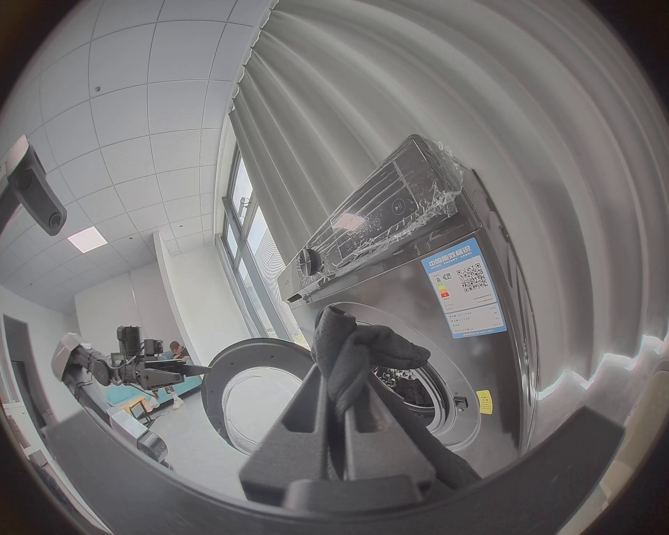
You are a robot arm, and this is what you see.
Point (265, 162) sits 45.5 inches from the camera.
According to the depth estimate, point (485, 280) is 5.9 inches from the camera.
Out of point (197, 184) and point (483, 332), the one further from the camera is point (197, 184).
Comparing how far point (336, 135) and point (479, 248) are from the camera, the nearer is point (479, 248).
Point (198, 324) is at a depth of 115.4 inches.
